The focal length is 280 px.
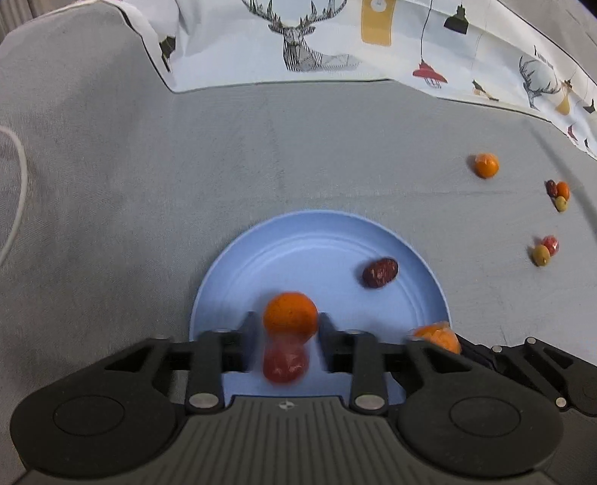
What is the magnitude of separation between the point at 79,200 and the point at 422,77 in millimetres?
539

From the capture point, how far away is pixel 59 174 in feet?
0.448

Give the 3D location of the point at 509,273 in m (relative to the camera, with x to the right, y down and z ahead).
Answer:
(0.248, 0.034, 0.260)

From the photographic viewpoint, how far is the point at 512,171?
1.124ft

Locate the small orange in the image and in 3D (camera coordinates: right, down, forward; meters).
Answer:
[290,316], at (-0.005, 0.049, 0.181)

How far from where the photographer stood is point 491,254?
0.267 m

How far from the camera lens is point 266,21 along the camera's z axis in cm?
35.8

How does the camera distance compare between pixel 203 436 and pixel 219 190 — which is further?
pixel 219 190

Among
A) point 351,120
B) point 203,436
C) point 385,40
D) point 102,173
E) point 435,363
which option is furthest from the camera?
point 385,40

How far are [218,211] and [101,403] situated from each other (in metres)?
0.208

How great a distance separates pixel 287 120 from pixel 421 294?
24.2cm

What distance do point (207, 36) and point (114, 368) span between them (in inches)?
18.16

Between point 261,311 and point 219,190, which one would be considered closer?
point 261,311

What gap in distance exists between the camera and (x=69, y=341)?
118 millimetres

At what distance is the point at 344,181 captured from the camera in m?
0.284

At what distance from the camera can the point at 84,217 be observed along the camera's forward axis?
0.528 ft

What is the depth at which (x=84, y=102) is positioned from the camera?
0.160 m

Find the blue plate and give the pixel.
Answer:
(316, 240)

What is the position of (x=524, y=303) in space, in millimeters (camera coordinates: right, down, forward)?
(265, 68, 244)
